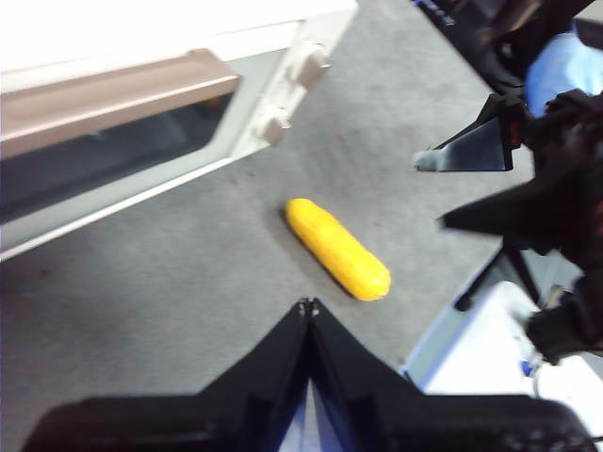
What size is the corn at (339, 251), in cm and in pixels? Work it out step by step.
Physical size ~ 13.9 cm
Edge pixels: (288, 200), (384, 296)
Size in the image = sqrt((384 - 288)**2 + (296 - 200)**2) = 136 px
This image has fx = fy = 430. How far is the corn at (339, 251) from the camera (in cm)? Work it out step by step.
Distance from the camera = focal length * physical size / size in the image = 430 * 13.9 / 136 = 43.9 cm
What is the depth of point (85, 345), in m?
0.317
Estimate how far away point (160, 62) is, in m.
0.220
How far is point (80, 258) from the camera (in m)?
0.346
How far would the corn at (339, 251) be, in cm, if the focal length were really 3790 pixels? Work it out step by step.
Distance from the camera = focal length * physical size / size in the image = 3790 * 13.9 / 136 = 387.4 cm
